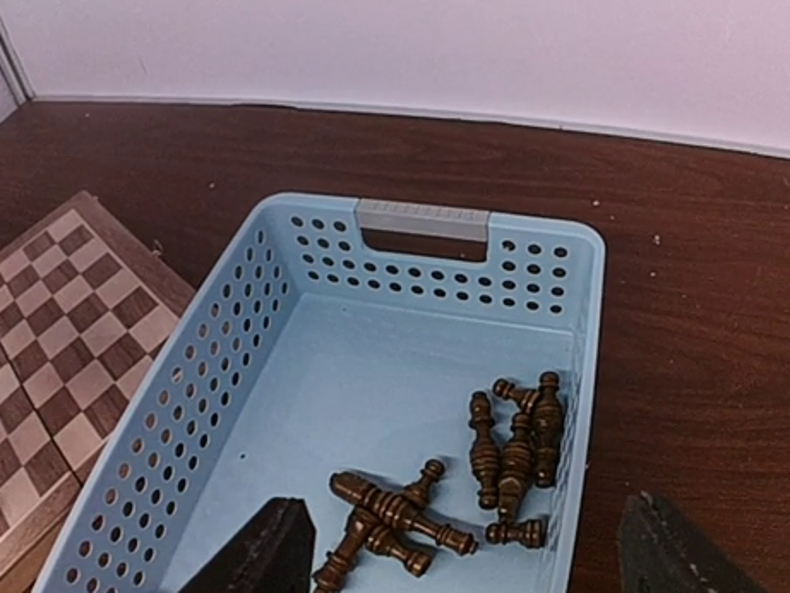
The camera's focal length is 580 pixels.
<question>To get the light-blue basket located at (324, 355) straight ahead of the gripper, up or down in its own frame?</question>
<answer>down</answer>
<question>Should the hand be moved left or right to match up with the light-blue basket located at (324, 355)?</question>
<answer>left</answer>
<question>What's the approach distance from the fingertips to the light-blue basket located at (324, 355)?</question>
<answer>approx. 0.229 m</answer>
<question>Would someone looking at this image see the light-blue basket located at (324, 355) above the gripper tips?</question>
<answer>yes</answer>
